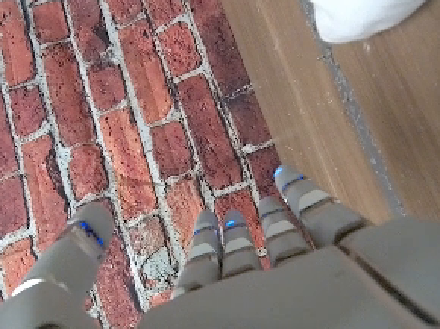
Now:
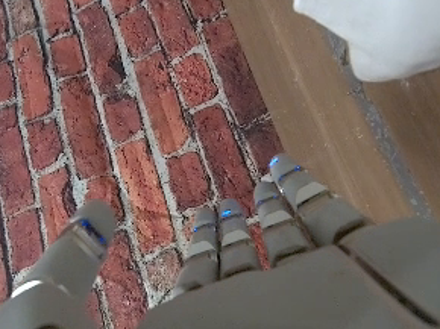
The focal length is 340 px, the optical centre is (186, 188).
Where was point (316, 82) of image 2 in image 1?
[292, 50]
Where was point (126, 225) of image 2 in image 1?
[110, 191]
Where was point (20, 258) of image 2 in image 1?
[4, 223]
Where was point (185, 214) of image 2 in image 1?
[168, 182]
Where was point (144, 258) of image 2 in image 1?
[127, 224]
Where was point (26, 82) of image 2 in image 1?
[8, 47]
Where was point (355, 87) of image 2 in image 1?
[325, 52]
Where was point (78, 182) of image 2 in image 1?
[61, 150]
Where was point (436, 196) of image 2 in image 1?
[391, 154]
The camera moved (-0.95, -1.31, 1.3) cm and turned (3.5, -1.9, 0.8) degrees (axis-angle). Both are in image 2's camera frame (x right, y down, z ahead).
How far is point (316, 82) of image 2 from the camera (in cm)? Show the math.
In image 1: (292, 50)
Lens distortion: small, but non-square pixels can throw off triangulation
Depth by eye ≈ 32.0 cm
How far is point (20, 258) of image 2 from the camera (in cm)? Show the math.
In image 1: (4, 223)
Lens distortion: small, but non-square pixels can throw off triangulation
Depth by eye ≈ 54.8 cm
